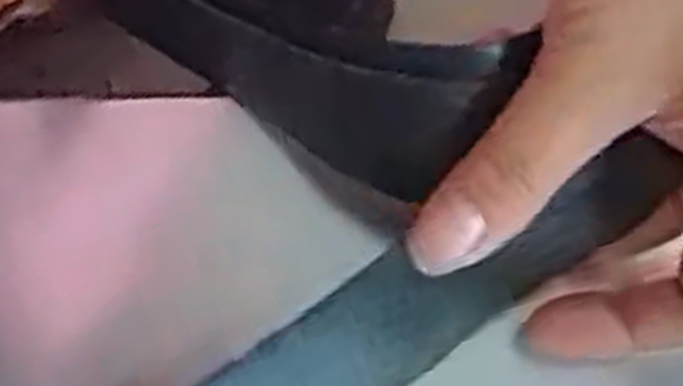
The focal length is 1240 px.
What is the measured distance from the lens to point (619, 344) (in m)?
0.307

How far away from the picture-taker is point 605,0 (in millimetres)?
270

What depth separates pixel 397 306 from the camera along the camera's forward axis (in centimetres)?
31.7

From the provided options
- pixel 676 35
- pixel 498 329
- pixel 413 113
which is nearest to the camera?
pixel 676 35

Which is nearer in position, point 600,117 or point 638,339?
point 600,117

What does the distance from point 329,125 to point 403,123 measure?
0.85 inches

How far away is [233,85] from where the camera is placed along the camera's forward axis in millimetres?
335

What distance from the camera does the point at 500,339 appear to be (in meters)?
0.331

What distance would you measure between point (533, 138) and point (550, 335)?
59 mm

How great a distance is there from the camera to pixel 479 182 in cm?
28.5

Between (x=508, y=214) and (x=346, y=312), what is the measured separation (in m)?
0.054

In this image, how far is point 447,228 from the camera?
28.9 centimetres

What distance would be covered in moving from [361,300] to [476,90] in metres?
0.064

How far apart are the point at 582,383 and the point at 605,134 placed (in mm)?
82

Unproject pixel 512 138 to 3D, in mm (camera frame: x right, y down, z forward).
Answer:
(39, -12, 283)

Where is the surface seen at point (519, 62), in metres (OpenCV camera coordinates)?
(0.041, -0.030, 0.285)

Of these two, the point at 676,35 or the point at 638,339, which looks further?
the point at 638,339

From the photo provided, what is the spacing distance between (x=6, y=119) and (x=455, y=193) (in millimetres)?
158

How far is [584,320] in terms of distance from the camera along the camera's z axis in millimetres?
310

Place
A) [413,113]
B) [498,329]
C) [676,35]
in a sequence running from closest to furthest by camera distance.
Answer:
[676,35], [413,113], [498,329]

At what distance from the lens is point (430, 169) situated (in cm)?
29.8

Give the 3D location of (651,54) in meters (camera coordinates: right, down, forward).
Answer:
(0.066, -0.030, 0.269)
